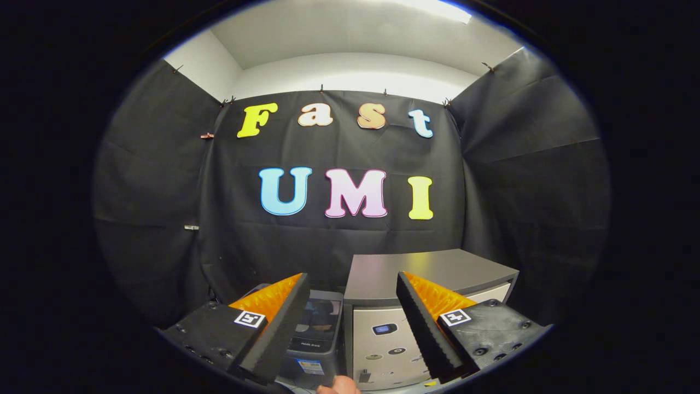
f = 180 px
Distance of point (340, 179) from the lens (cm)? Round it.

100 cm

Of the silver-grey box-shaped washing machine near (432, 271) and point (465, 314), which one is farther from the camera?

the silver-grey box-shaped washing machine near (432, 271)

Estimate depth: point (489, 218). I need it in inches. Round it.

33 in

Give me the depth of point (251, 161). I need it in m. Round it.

0.96 m

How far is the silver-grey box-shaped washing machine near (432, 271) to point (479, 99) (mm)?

1195 mm

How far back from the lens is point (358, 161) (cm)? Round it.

102 cm

